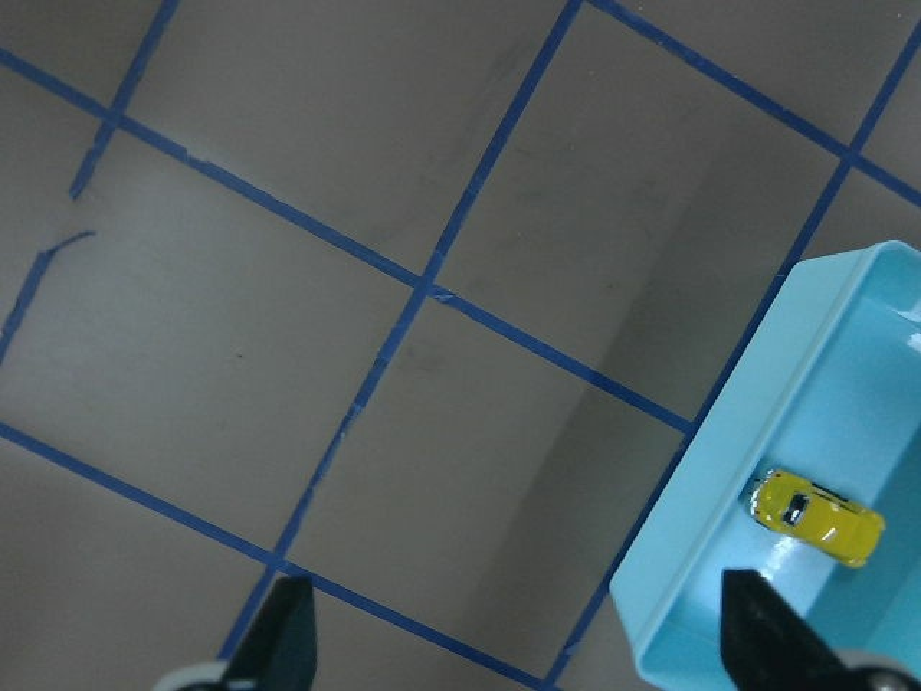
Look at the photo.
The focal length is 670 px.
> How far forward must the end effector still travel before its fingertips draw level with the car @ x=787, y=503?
I'd say 331 mm.
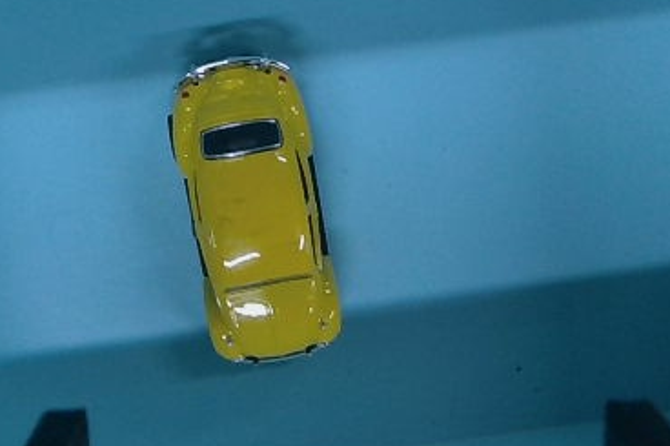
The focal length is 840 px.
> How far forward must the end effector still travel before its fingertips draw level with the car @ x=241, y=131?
I'd say 111 mm.
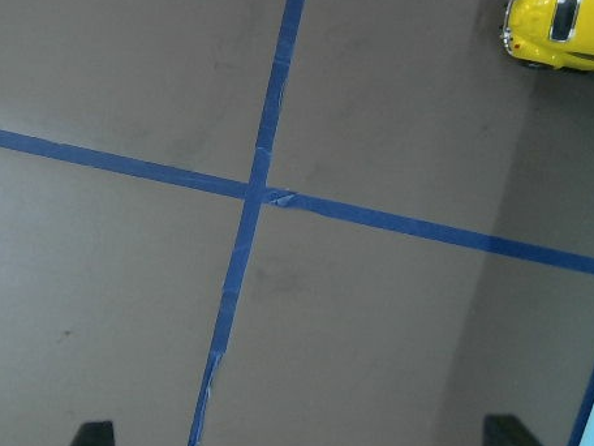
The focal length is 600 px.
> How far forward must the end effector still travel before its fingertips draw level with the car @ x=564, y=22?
I'd say 169 mm.
